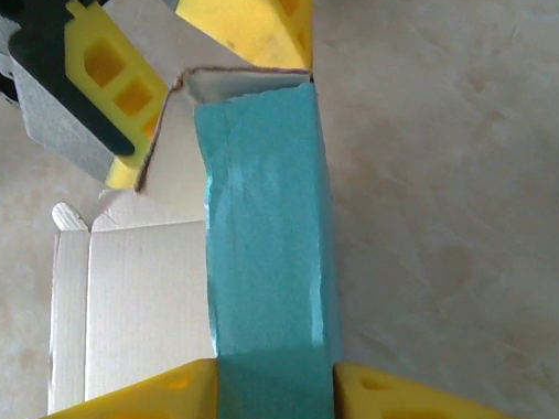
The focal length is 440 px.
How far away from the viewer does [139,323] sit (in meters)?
0.259

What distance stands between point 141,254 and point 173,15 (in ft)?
0.555

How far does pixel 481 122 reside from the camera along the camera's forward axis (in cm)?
22.0

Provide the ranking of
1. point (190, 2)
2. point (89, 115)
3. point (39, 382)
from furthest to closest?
1. point (39, 382)
2. point (190, 2)
3. point (89, 115)

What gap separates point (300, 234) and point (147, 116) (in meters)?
0.064

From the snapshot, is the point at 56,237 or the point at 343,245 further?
the point at 56,237

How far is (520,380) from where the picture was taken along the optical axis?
189mm

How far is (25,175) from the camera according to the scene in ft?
1.054

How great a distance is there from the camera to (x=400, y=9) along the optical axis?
0.249 metres

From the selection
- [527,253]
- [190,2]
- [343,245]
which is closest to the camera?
[190,2]

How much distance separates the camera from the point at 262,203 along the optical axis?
85 mm

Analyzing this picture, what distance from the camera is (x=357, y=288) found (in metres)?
0.222

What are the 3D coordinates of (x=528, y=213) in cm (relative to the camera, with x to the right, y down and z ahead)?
(11.7, 0.2, 20.3)

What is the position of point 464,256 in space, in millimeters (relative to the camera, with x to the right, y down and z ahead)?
(89, 23, 208)

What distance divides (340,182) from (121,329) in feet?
0.520

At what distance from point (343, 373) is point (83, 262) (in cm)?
24.7

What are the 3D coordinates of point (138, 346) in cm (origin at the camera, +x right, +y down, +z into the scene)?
(-8.4, 8.2, 25.6)

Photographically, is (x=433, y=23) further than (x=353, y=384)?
Yes

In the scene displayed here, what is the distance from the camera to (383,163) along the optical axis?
0.232m

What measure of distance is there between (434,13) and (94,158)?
8.05 inches

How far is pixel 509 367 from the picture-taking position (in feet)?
0.628

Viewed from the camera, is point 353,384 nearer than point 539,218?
Yes

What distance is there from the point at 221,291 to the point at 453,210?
0.164 meters
